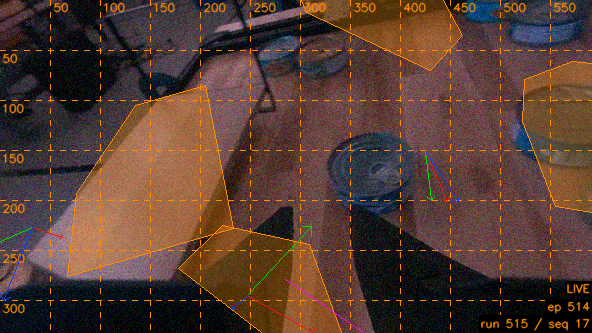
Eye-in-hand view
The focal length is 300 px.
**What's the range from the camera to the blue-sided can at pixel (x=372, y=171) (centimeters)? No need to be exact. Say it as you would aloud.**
Twenty-nine centimetres.

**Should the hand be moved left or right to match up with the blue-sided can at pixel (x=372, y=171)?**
Right.

